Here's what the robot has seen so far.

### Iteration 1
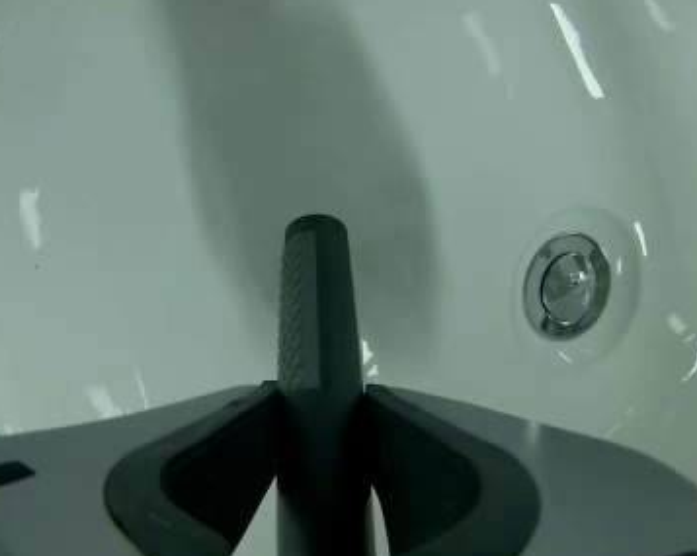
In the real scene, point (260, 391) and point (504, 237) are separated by 14.2 cm, point to point.
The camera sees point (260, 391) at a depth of 10.0 cm.

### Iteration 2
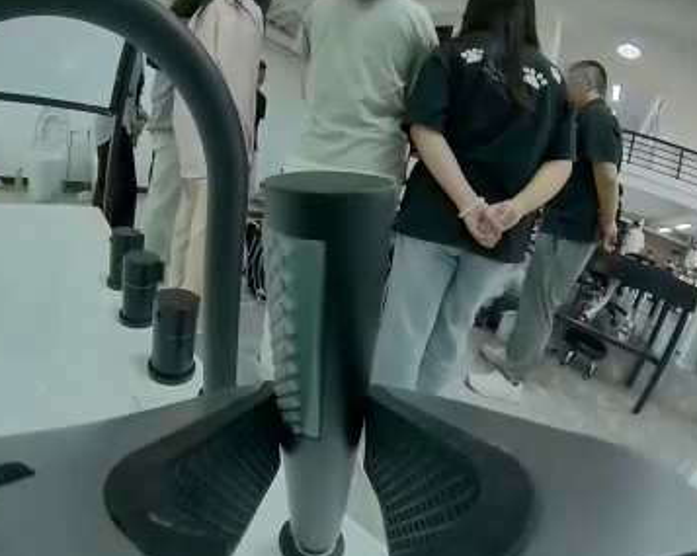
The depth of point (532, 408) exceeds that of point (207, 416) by 120.8 cm.
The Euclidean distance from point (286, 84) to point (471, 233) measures 370.7 cm.
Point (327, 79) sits 64.2 cm from the camera.
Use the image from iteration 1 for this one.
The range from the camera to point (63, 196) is 13.3 cm.
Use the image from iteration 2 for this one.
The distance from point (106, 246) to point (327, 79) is 63.6 cm.
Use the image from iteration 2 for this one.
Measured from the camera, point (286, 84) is 328.5 cm away.
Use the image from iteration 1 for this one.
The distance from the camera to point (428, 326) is 16.1 cm.
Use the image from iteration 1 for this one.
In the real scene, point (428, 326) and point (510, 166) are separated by 9.8 cm, point to point.
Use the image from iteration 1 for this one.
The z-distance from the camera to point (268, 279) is 15.0 cm.
